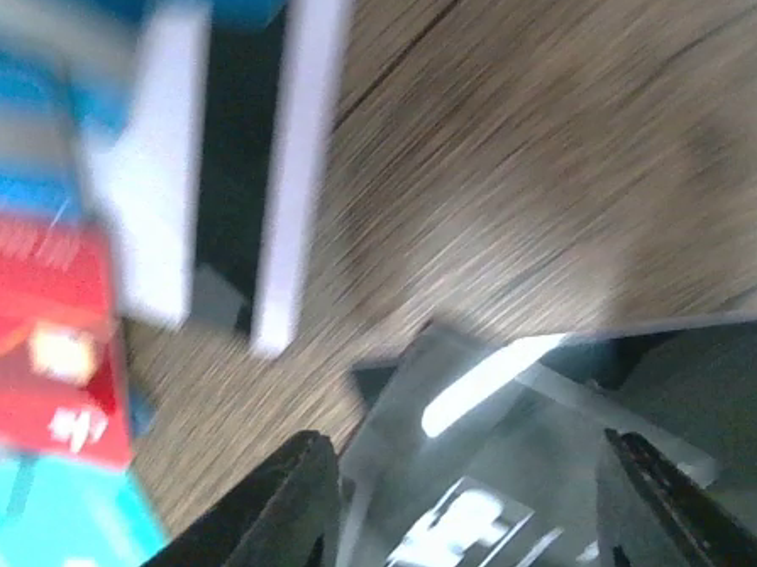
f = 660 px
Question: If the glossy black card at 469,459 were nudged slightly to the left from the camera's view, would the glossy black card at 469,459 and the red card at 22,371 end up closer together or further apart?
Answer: closer together

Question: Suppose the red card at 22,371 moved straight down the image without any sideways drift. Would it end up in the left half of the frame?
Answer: yes

